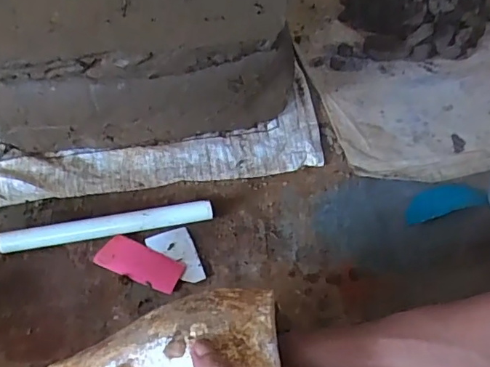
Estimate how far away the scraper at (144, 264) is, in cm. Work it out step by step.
Endpoints: (101, 247), (178, 281)
Actual size: about 10.2 cm
Apparent size = sqrt((178 - 101)^2 + (281 - 247)^2) = 84 px
Focal length: about 500 px
Depth = focal length * actual size / apparent size = 500 * 10.2 / 84 = 60.7 cm
